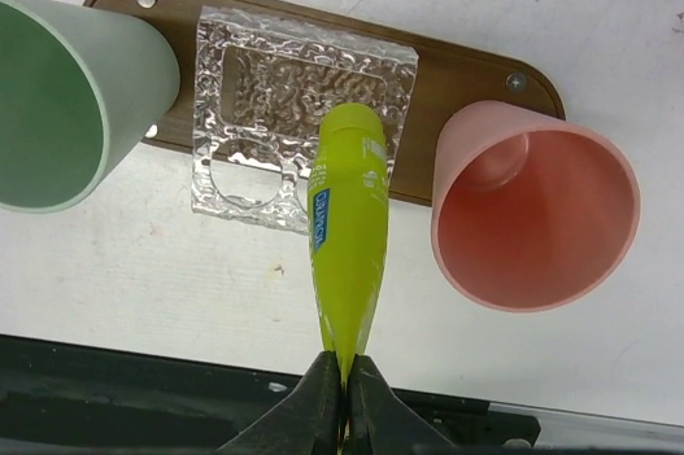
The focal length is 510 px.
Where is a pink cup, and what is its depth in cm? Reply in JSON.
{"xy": [535, 195], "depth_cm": 30.3}
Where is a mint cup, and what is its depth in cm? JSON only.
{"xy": [53, 86], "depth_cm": 28.3}
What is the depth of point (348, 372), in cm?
12.3
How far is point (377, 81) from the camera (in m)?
0.235
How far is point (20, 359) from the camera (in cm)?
47.5
